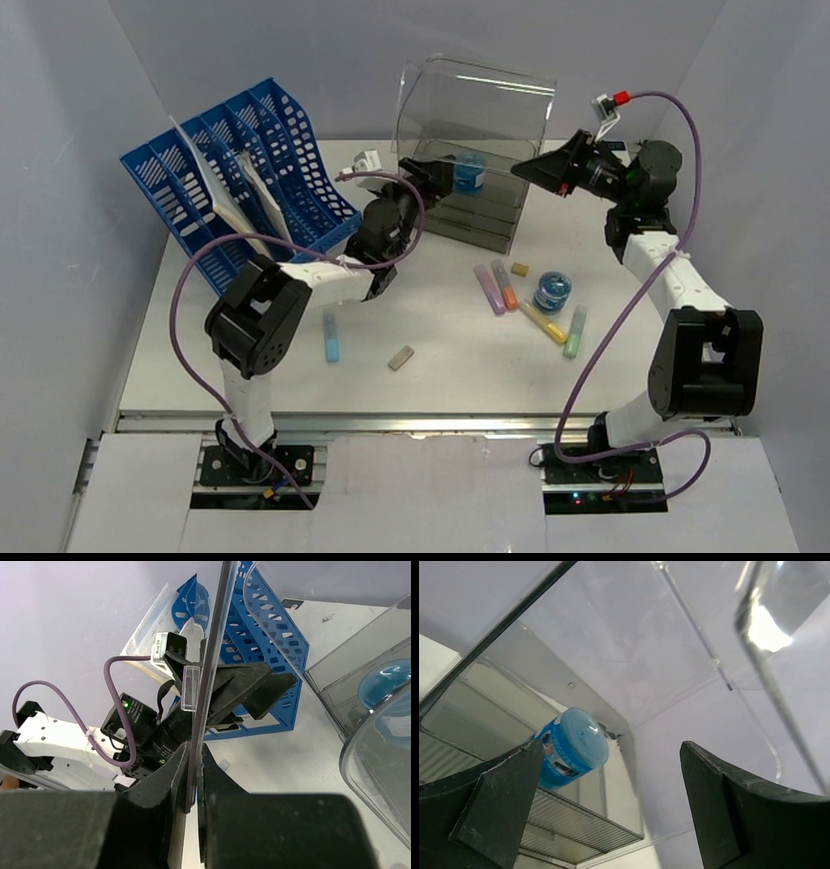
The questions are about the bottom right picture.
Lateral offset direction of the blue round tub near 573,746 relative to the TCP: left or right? Left.
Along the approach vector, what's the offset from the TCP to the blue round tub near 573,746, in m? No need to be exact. Approx. 0.04 m.
